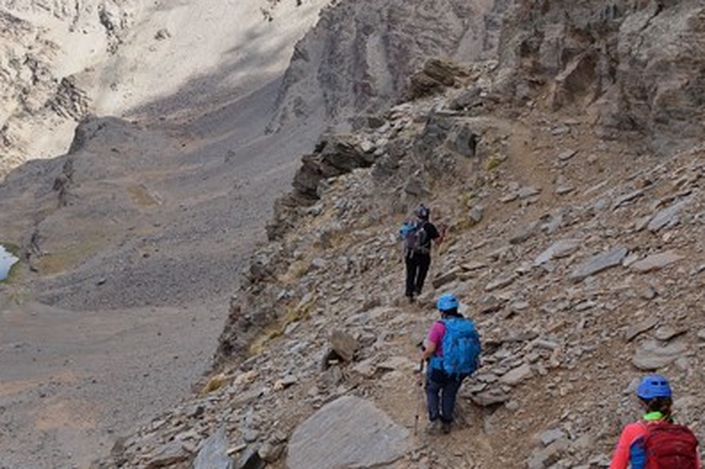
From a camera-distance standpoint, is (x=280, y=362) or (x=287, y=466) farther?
(x=280, y=362)

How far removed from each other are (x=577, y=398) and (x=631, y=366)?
2.42ft

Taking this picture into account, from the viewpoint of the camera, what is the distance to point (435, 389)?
41.2ft

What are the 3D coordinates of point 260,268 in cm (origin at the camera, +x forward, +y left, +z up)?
(2787, 261, -96)

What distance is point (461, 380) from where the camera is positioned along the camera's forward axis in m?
12.7

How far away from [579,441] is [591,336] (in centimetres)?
215

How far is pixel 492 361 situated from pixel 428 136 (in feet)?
36.2

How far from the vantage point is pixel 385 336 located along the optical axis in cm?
1621

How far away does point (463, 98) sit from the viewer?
1035 inches

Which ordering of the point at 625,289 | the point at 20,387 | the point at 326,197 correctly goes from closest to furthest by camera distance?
the point at 625,289, the point at 326,197, the point at 20,387

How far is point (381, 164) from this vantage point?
26.2 metres

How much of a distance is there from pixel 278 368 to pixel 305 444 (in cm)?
433

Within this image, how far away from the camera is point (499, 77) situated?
84.6ft

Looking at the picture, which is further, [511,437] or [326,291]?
[326,291]

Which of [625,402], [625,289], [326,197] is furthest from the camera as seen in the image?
[326,197]

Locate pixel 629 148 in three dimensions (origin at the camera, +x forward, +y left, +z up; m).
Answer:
(19.74, -5.34, 1.66)

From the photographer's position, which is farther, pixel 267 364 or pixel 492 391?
pixel 267 364

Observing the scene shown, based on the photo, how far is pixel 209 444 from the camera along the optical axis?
15.4 meters

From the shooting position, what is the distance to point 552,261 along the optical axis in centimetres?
1608

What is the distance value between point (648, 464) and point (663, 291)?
202 inches

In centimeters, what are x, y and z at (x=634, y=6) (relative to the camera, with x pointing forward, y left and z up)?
(2194, -606, 493)

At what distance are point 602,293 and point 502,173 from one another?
7700mm

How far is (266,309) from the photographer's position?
2494 centimetres
